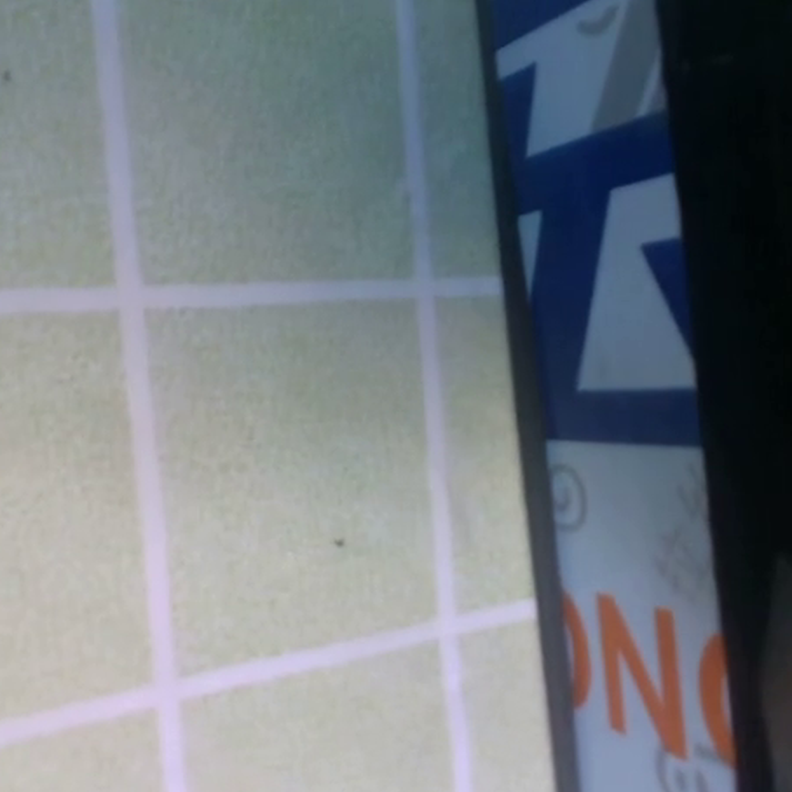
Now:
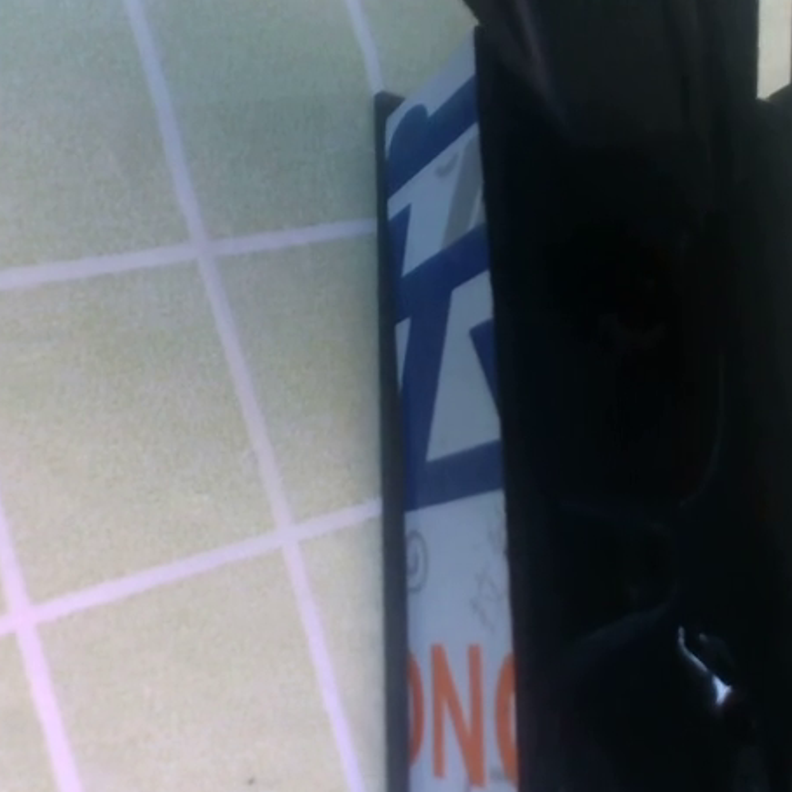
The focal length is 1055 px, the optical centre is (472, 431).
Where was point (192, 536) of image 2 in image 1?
[326, 259]
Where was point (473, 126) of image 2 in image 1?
out of view
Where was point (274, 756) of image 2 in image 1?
[369, 524]
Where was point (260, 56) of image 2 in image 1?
out of view
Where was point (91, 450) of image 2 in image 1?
[235, 128]
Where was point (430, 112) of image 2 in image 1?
out of view
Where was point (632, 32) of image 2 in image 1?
out of view
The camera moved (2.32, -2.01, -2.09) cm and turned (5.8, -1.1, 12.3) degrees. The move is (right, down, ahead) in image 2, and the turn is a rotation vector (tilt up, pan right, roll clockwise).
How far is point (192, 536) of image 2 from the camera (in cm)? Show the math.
In image 1: (326, 259)
Lens distortion: small
Corrected for the turn = (326, 259) rotated by (-5.8, 1.1, -12.3) degrees = (326, 399)
Disparity in y = 399 - 536 = -137 px
Pixels from centre = 399 - 431 = -32 px
Depth = (focal length * move down - pixels from centre * move ahead) / disparity = (1055 * (-2.01) - (-32) * (-2.09)) / (-137) = (-2120.55 - 66.88) / (-137) = -2187.43 / (-137) = 16.0 cm
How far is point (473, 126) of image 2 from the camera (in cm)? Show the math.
In image 1: out of view, so can't triangulate
Depth: about 15.0 cm
